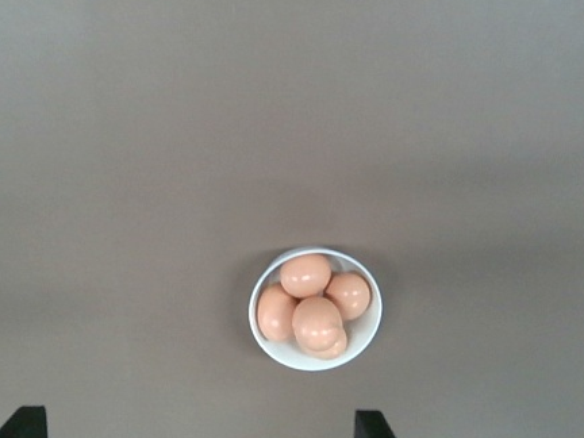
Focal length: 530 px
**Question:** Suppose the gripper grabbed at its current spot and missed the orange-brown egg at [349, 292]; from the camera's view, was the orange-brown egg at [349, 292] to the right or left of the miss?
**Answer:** right

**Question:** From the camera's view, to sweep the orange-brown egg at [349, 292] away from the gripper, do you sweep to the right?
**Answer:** yes

